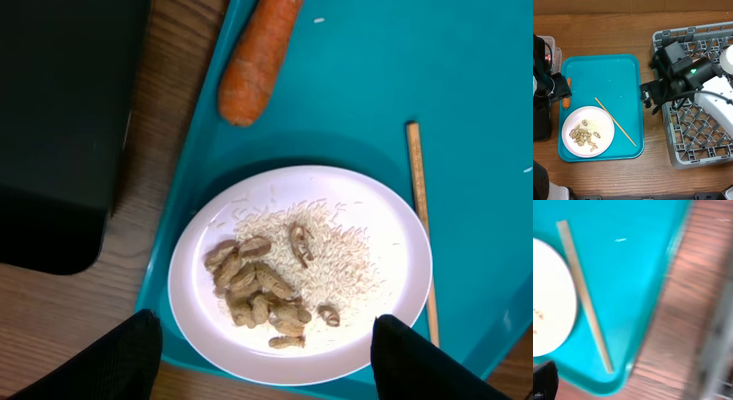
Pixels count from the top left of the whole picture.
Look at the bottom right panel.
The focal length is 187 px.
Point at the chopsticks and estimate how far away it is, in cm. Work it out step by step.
Location: (583, 294)
Endpoints: (561, 220), (608, 373)
Span in the image = √((608 - 561)² + (373 - 220)²) = 160 px
Actual span ≈ 24.4 cm
Distance = focal length · actual span / span in the image = 187 · 24.4 / 160 = 28.5 cm
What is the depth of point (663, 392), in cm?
27.3
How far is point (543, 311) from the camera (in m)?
0.29
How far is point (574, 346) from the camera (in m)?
0.30
